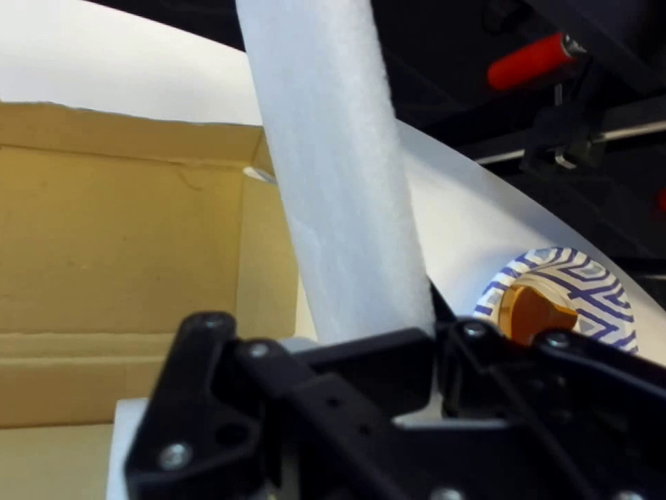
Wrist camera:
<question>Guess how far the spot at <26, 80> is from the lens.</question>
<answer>290 mm</answer>
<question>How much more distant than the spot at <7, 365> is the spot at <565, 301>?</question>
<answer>130 mm</answer>
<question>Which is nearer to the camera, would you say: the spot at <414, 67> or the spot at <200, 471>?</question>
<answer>the spot at <200, 471></answer>
